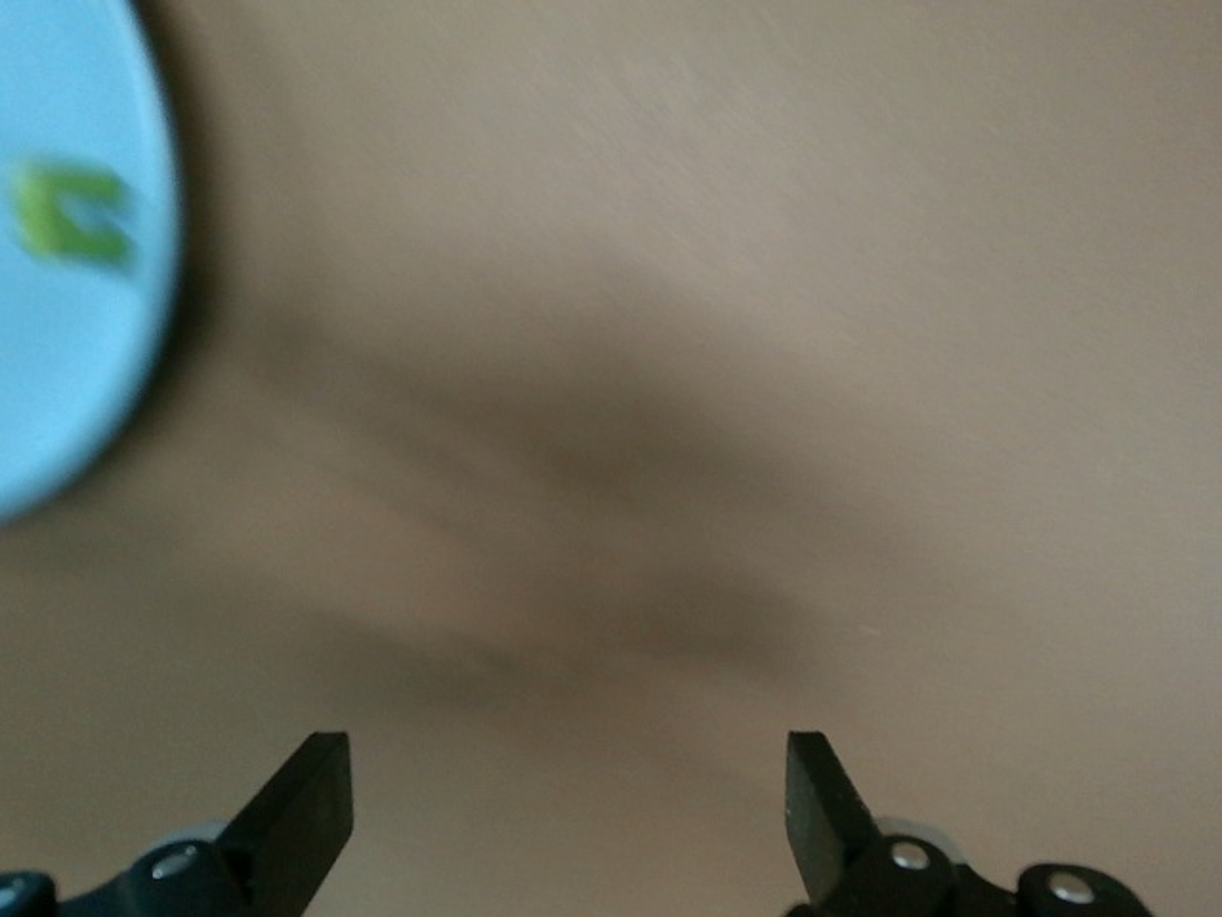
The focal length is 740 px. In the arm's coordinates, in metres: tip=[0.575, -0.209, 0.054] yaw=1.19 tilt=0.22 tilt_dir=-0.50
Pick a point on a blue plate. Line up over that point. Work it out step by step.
Blue plate: at (90, 214)
Going straight down, the gripper lands at: (588, 607)
Gap right in the image ~ -0.122 m
Gap up in the image ~ 0.116 m
Image right, in the arm's axes = (cos(yaw), sin(yaw)) = (cos(1.19), sin(1.19)) = (0.372, 0.928)
Image up, in the arm's axes = (-sin(yaw), cos(yaw)) = (-0.928, 0.372)
Move = gap right * image right + gap up * image up = -0.122 * (0.372, 0.928) + 0.116 * (-0.928, 0.372) = (-0.153, -0.070) m
Target = tip + move = (0.575, -0.209) + (-0.153, -0.070) = (0.422, -0.279) m
Length of the move = sqrt((-0.153)**2 + (-0.070)**2) = 0.168 m
Lined up already (within 0.02 m)? 0.168 >= 0.02, so no
